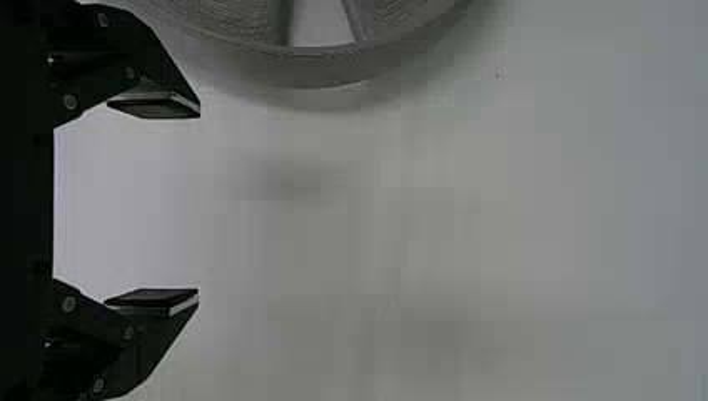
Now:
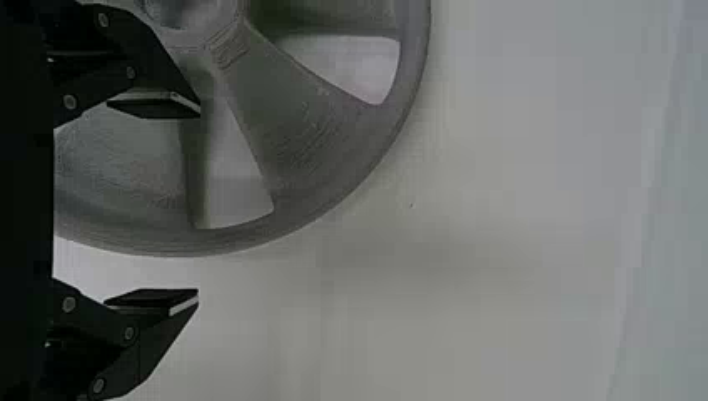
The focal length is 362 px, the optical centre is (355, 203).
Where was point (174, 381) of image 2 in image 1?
[248, 251]
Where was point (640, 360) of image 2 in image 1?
out of view
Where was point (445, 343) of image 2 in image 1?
[539, 231]
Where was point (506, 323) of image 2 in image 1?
[605, 214]
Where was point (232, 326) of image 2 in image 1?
[313, 192]
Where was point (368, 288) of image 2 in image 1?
[456, 161]
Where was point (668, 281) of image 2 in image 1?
out of view
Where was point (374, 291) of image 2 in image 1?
[463, 165]
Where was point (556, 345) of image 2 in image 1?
[662, 246]
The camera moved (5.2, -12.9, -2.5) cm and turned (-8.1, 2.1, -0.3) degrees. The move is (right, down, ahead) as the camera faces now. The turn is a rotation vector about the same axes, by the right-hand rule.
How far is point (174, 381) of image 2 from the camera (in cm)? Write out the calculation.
Match in image 1: (248, 251)
Lens distortion: small
With the camera's turn undone = (248, 251) rotated by (8.1, -2.1, 0.3) degrees = (234, 199)
Shift in y = 199 - 381 = -182 px
Pixels from centre = 199 - 203 = -4 px
Depth = (focal length * move down - pixels from centre * move ahead) / shift = (362 * (-12.9) - (-4) * (-2.5)) / (-182) = (-4669.8 - 10) / (-182) = -4679.8 / (-182) = 25.7 cm
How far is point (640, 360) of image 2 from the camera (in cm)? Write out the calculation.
Match in image 1: out of view, so can't triangulate
Depth by eye ~ 33.3 cm
